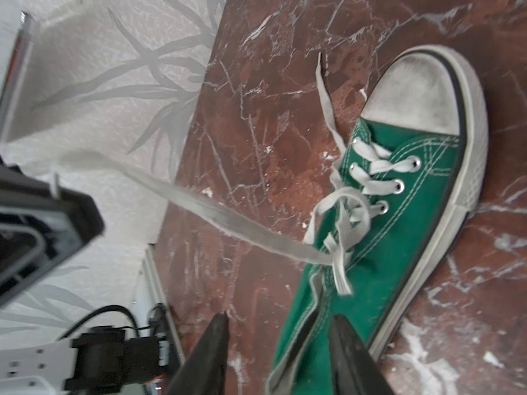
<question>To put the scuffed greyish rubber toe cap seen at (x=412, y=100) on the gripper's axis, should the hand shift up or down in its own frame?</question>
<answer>Move the gripper up.</answer>
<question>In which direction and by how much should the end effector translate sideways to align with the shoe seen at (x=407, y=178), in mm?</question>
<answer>Just about 87 mm right.</answer>
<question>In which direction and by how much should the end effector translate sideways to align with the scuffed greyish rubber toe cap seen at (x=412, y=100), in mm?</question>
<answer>Just about 92 mm right.</answer>
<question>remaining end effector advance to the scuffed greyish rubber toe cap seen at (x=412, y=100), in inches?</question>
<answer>That'd be 4.7 in.</answer>
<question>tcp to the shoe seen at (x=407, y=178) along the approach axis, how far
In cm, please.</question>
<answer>Roughly 9.7 cm ahead of the tips.</answer>
